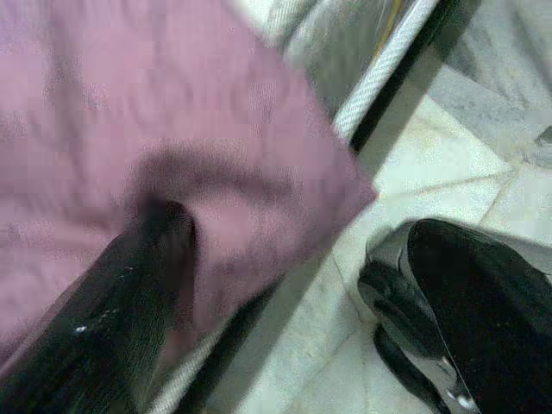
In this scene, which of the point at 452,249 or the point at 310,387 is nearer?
the point at 452,249

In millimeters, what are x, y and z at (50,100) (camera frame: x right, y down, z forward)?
(-61, -28, 94)

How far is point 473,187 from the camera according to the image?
67.5cm

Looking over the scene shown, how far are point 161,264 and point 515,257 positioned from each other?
0.251ft

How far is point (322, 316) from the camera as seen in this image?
25.10 inches

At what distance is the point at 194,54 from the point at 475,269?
0.09 metres

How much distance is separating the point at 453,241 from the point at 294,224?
0.146ft

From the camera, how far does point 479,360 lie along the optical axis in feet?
0.24

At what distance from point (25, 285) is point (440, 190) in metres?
0.69

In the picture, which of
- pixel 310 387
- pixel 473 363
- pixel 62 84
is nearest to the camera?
pixel 473 363

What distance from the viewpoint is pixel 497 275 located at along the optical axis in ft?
0.23

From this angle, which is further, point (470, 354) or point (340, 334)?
point (340, 334)

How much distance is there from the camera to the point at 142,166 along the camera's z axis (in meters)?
0.09

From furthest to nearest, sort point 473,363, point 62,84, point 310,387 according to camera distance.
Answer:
1. point 310,387
2. point 62,84
3. point 473,363

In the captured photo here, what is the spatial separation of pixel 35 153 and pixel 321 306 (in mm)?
602

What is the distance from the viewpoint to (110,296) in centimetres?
6.1

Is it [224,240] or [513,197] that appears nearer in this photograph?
[224,240]

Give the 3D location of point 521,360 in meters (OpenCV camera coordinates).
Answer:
(0.043, 0.028, 0.062)

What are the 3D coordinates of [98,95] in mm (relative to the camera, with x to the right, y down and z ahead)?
(-49, -30, 96)

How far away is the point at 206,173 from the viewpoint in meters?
0.09

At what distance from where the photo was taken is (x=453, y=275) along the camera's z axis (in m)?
0.08

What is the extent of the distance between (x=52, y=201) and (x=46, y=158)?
0.038 ft

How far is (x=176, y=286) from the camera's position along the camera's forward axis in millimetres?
88
